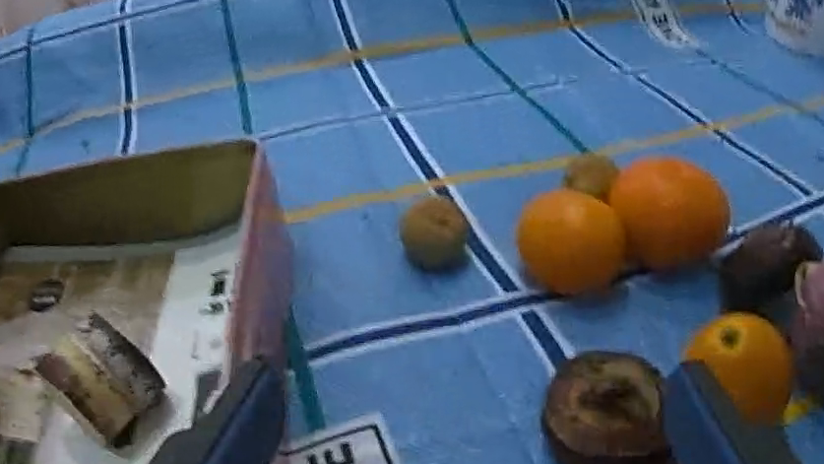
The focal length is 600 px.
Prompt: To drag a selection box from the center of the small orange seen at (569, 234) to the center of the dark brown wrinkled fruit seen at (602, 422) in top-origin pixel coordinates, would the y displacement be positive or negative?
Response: positive

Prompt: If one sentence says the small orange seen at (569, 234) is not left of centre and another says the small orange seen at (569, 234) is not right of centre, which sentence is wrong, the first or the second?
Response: the second

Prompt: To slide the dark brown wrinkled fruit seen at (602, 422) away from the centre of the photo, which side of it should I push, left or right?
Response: left

